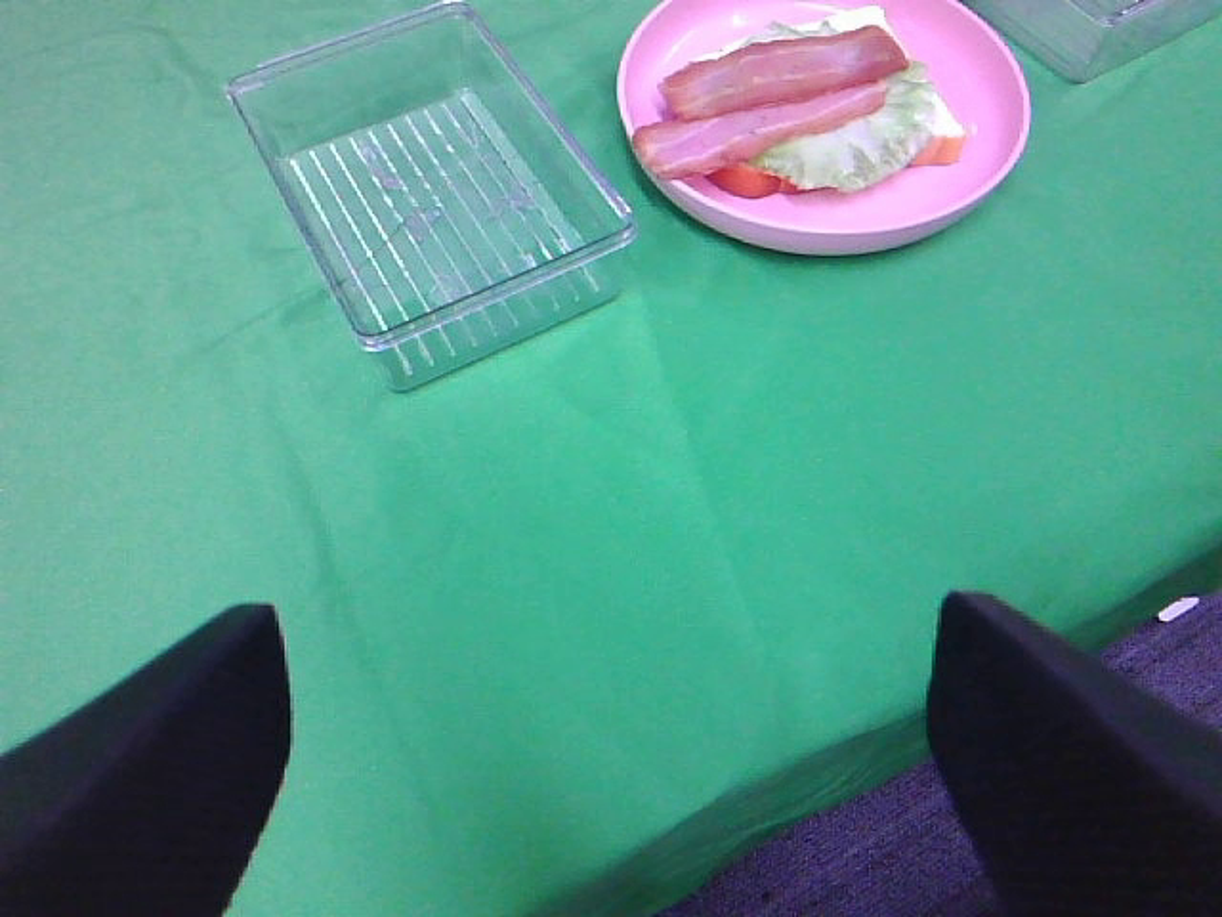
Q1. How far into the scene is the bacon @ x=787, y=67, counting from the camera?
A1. 493 mm

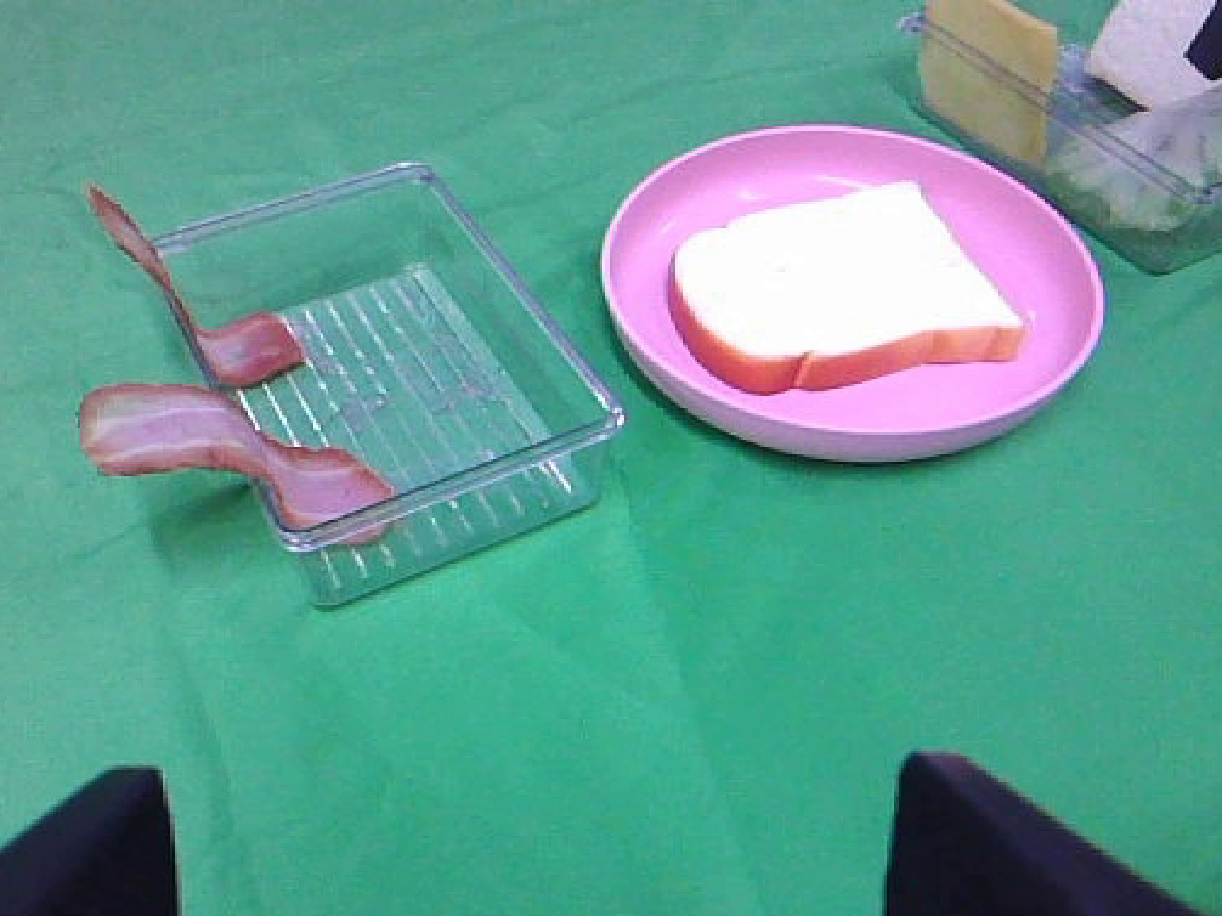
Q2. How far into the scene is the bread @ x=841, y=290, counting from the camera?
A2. 513 mm

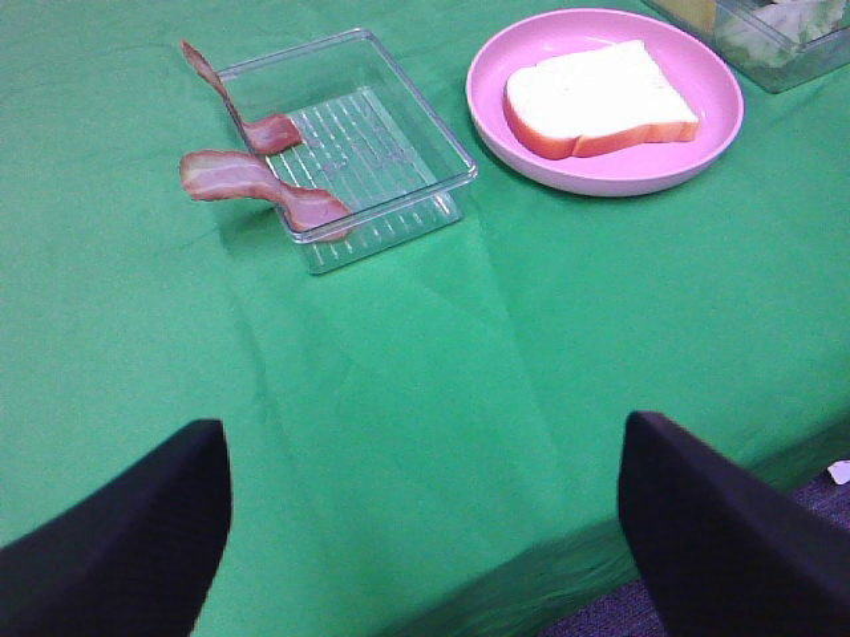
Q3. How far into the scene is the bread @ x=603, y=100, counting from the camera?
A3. 508 mm

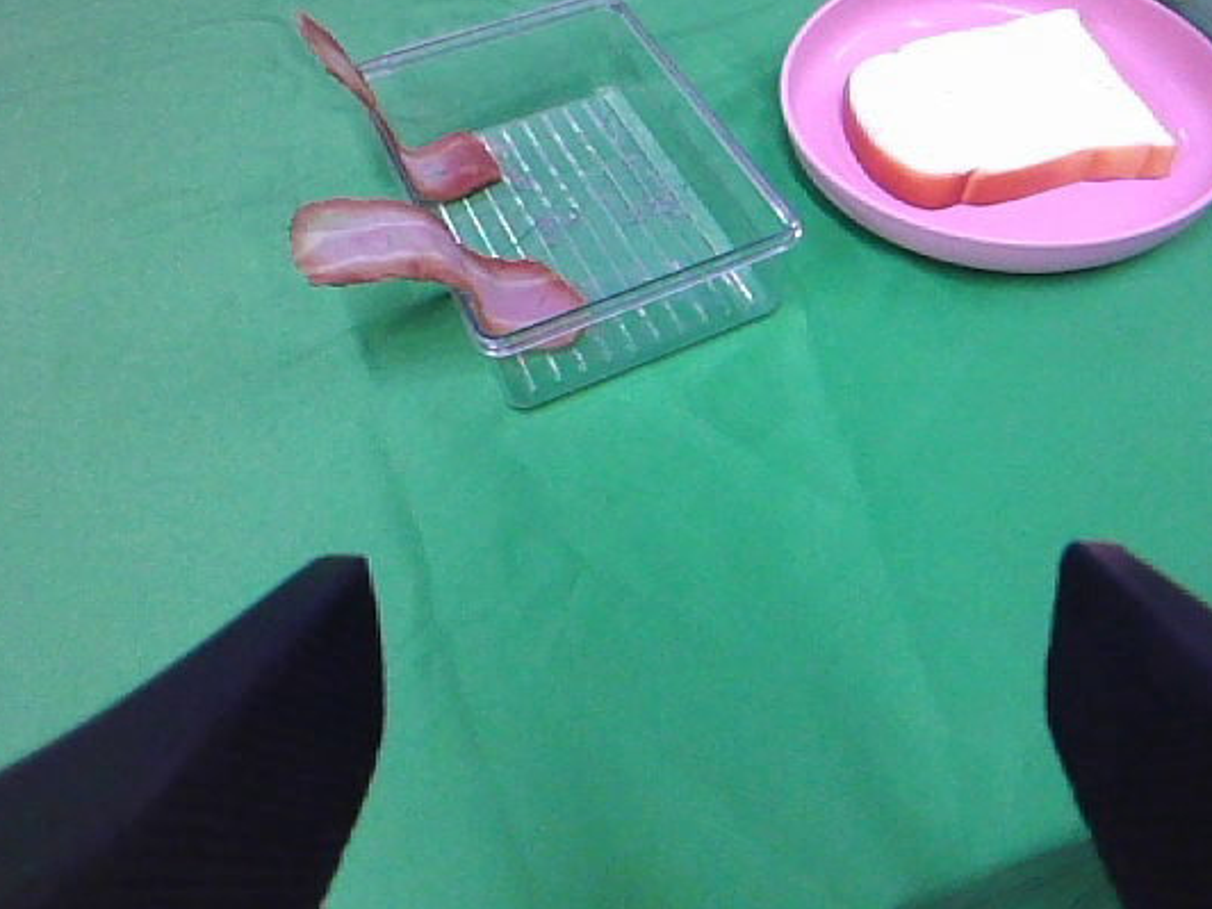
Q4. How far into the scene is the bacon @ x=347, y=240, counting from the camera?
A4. 406 mm

